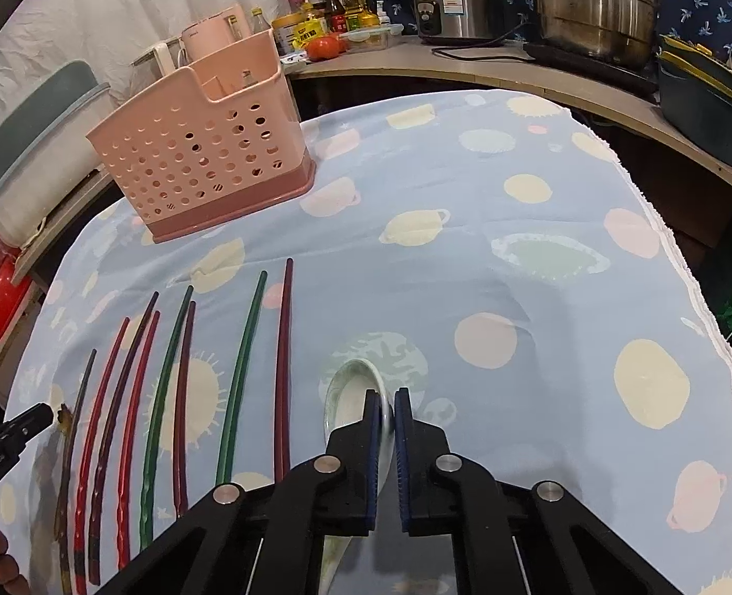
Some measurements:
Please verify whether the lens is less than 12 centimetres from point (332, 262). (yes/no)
No

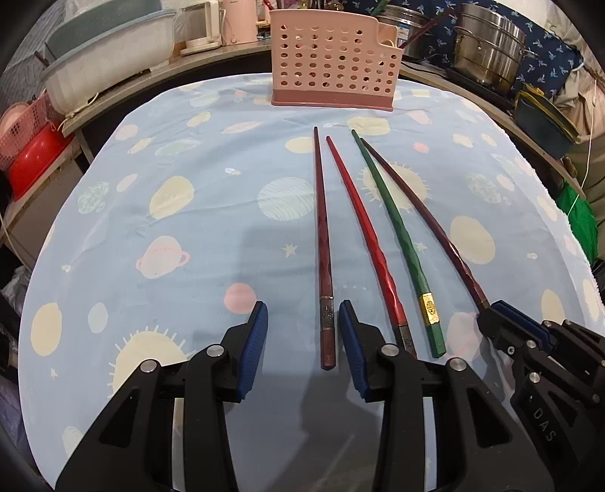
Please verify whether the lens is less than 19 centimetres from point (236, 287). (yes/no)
Yes

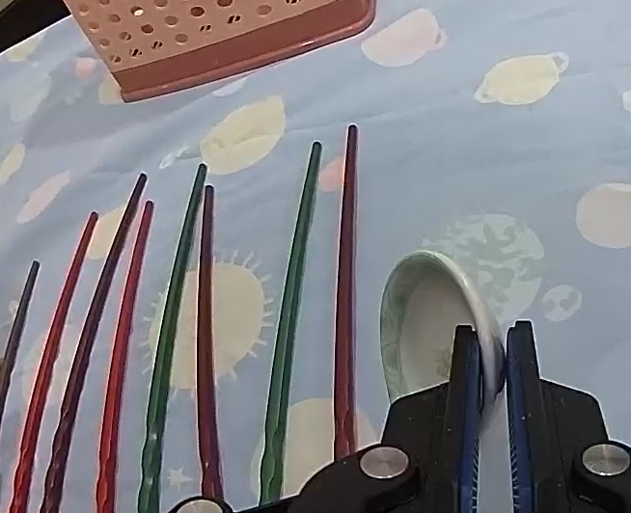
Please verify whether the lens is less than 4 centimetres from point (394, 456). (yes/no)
No

